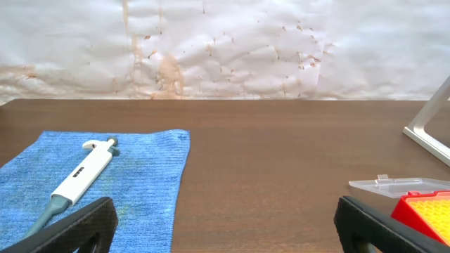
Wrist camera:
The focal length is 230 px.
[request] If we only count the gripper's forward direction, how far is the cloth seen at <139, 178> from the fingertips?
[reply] 20.2 cm
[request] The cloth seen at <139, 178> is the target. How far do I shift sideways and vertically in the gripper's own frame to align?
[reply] left 13.9 cm; down 15.5 cm
